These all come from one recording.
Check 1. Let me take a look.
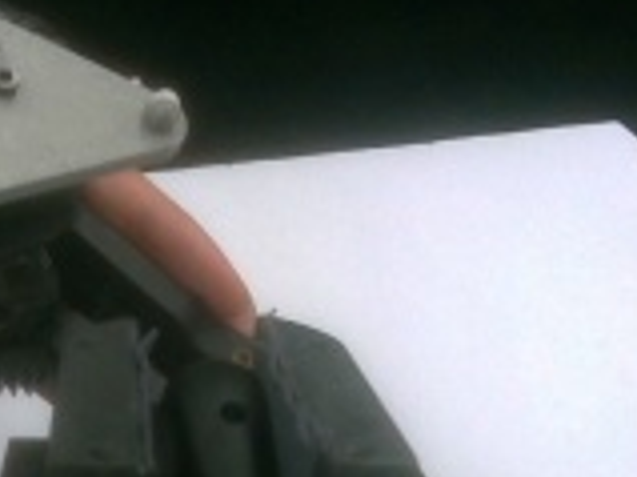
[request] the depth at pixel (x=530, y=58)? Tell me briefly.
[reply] The picture puts pixel (x=530, y=58) at a depth of 142.1 centimeters.
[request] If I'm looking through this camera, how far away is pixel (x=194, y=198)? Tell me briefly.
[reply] Pixel (x=194, y=198) appears at a camera distance of 49.2 centimeters.
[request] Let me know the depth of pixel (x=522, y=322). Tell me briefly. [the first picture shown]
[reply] The picture puts pixel (x=522, y=322) at a depth of 43.1 centimeters.
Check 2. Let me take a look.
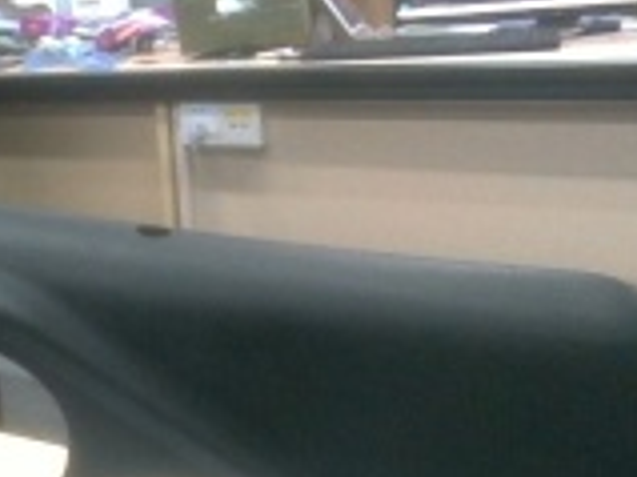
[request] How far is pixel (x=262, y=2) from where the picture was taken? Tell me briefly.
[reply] The z-distance from the camera to pixel (x=262, y=2) is 181.7 centimeters.
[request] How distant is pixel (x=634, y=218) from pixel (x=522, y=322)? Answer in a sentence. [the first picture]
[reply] A straight line from pixel (x=522, y=322) to pixel (x=634, y=218) would be 11.6 centimeters long.
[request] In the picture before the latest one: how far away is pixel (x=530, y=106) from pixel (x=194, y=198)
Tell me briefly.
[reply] The distance separating pixel (x=194, y=198) and pixel (x=530, y=106) is roughly 106.9 centimeters.
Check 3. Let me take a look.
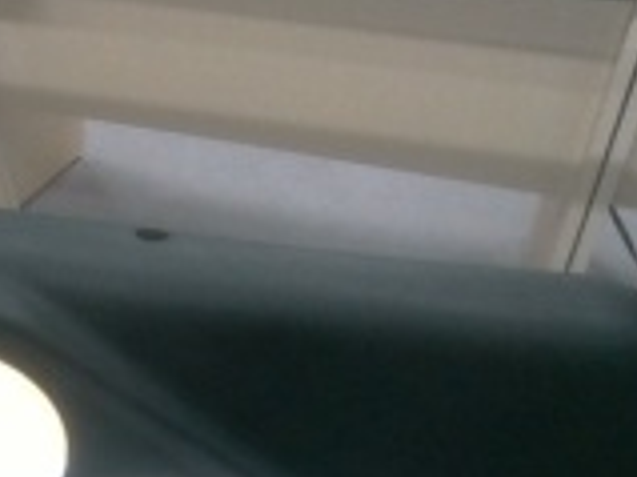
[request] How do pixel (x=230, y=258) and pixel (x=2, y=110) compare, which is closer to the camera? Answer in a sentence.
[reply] Between pixel (x=230, y=258) and pixel (x=2, y=110), the lens is nearest to pixel (x=230, y=258).
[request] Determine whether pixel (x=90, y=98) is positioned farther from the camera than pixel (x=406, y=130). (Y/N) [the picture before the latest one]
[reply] N
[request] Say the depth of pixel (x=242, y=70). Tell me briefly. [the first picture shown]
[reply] The depth of pixel (x=242, y=70) is 120.9 centimeters.
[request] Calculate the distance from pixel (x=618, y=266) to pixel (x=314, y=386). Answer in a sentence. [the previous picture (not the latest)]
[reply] The segment joining pixel (x=618, y=266) and pixel (x=314, y=386) has a length of 163.9 centimeters.
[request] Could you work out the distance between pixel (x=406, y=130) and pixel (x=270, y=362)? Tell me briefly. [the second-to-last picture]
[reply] Between pixel (x=406, y=130) and pixel (x=270, y=362), the distance is 159.3 centimeters.
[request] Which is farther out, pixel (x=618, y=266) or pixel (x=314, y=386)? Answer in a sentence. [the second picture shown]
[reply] Measured from the camera, the farther of pixel (x=618, y=266) and pixel (x=314, y=386) is pixel (x=618, y=266).
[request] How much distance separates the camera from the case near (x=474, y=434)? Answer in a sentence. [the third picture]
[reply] From the look of it, the case near (x=474, y=434) is 7.8 centimeters from the camera.
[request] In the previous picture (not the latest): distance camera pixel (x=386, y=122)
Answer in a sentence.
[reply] Relative to the camera, pixel (x=386, y=122) sits at a depth of 165.2 centimeters.
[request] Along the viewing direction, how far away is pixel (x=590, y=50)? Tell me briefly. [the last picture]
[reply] The depth of pixel (x=590, y=50) is 154.2 centimeters.
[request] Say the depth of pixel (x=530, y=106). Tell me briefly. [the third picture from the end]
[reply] From the lens, pixel (x=530, y=106) is about 147.4 centimeters away.
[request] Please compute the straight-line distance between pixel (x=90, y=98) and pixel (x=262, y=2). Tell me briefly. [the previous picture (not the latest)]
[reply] The estimated distance from pixel (x=262, y=2) to pixel (x=90, y=98) is 62.7 centimeters.
